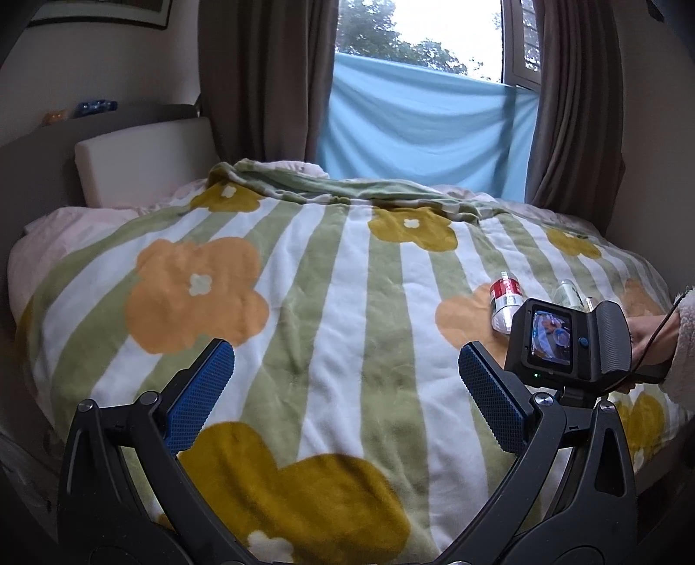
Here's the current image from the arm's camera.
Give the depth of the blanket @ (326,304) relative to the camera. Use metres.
0.409 metres.
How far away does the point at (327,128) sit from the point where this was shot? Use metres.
1.046 metres.
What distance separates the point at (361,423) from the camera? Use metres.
0.251 metres.
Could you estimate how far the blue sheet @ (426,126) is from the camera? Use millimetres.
1030 millimetres.
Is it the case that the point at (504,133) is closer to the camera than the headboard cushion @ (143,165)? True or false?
False.
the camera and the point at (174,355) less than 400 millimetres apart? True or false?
True.
